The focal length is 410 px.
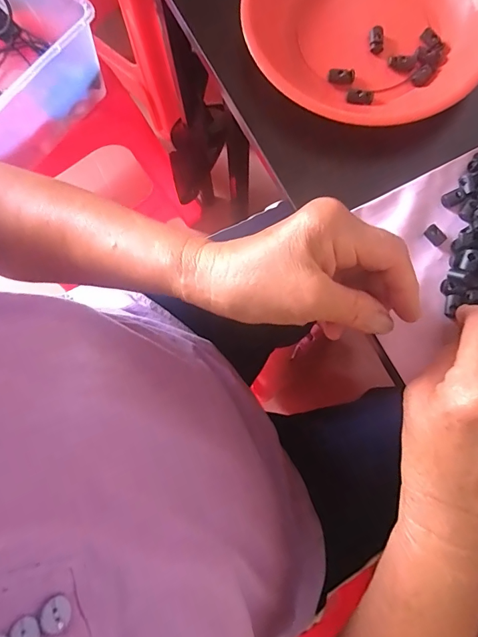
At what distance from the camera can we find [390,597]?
0.805ft

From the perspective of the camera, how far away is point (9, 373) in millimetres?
204

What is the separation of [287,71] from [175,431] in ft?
0.91

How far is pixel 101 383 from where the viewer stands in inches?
9.27

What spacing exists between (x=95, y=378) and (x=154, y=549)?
0.09m

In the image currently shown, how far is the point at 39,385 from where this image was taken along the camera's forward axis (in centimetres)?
21.0

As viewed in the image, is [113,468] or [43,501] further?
[113,468]

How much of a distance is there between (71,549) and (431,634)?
198 millimetres

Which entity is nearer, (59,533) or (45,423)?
(59,533)

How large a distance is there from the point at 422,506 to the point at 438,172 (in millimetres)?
228

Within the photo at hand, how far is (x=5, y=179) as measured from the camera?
0.29 meters

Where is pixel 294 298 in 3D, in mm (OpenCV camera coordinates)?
(30, -11, 218)

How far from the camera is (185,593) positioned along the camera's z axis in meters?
0.20

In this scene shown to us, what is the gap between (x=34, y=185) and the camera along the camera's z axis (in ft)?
0.95

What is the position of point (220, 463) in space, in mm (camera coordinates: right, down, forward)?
(-13, 101, 293)

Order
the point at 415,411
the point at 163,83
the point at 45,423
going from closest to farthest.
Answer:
the point at 45,423, the point at 415,411, the point at 163,83

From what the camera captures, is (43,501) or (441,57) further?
(441,57)

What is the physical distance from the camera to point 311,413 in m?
0.59

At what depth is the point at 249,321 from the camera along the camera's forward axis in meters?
0.24

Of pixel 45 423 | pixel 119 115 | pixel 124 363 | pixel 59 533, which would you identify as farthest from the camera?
pixel 119 115

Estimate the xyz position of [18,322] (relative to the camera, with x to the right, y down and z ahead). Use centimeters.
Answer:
(-12.0, 0.1, 22.4)

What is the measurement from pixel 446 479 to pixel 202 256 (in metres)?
0.18

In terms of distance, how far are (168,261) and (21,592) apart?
0.17 metres
